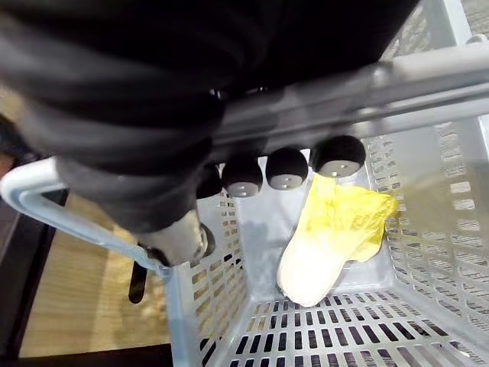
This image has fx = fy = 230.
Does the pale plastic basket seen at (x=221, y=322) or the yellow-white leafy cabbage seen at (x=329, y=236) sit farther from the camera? the yellow-white leafy cabbage
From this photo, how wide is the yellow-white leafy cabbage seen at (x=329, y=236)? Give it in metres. approx. 0.097 metres
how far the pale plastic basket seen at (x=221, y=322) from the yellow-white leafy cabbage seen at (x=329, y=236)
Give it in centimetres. approx. 16.3 centimetres
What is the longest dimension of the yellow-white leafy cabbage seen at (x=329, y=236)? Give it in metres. approx. 0.162 metres
